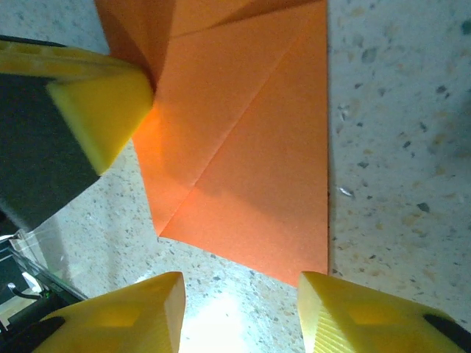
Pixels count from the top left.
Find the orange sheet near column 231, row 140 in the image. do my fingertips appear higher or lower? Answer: lower
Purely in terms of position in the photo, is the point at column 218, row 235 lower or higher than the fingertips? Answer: higher
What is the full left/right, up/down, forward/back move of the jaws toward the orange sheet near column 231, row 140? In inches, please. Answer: 0.1 inches left, 1.5 inches up, 1.2 inches forward
